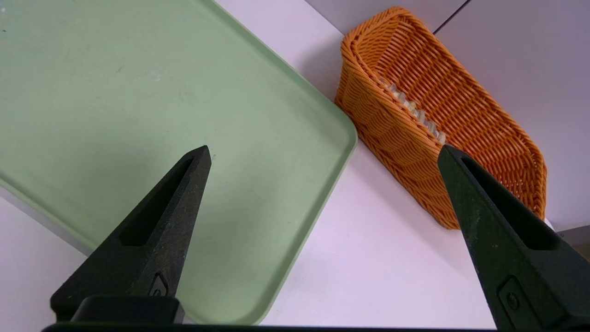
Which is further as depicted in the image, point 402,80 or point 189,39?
point 402,80

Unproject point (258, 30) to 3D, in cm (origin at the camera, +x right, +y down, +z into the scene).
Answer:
(-4.9, -17.3, 37.4)

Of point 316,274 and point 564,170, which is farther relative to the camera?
point 564,170

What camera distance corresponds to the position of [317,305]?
0.253 meters

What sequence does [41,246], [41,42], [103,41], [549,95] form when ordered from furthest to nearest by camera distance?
1. [549,95]
2. [103,41]
3. [41,42]
4. [41,246]

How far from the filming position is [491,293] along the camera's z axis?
3.28 inches

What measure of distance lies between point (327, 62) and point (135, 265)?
39.6 centimetres

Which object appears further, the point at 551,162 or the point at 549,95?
the point at 551,162

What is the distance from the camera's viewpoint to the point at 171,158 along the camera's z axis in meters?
0.248

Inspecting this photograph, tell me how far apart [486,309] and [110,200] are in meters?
0.404

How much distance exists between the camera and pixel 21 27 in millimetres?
237

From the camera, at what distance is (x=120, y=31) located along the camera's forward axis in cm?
27.7

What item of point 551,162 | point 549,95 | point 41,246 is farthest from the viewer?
point 551,162

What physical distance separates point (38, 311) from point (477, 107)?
497 millimetres

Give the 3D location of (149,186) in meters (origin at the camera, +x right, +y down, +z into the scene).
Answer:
(-0.115, 0.014, 0.230)

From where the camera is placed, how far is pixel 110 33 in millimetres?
272

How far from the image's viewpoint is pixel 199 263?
8.75 inches

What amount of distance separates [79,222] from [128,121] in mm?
88

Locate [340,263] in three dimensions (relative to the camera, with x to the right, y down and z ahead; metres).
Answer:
(0.040, 0.090, 0.281)

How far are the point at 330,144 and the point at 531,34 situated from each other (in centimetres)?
28.1

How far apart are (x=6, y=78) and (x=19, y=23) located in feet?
0.181

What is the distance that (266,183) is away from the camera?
0.280 meters

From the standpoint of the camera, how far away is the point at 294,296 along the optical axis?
24.7 cm
